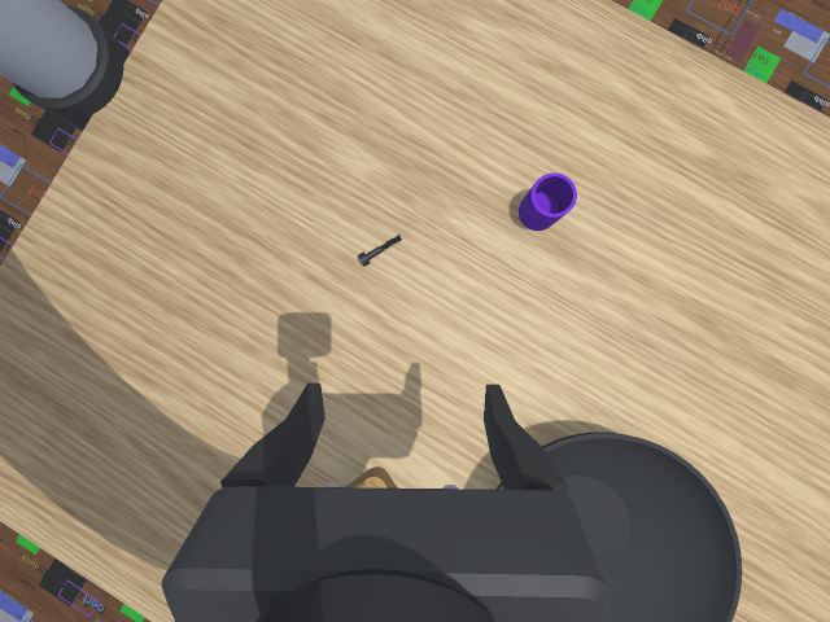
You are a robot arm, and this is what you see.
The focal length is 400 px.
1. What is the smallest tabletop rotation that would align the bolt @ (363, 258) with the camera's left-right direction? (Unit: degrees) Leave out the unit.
31
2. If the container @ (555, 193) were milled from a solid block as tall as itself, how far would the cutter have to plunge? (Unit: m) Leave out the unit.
0.036
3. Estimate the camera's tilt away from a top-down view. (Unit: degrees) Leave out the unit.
3
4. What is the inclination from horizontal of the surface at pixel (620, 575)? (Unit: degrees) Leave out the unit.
33
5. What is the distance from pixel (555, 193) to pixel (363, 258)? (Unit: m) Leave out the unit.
0.164
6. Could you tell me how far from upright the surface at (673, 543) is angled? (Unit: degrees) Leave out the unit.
48
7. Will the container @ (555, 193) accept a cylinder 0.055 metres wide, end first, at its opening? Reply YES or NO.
NO.
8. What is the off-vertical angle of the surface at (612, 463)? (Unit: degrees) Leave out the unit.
51
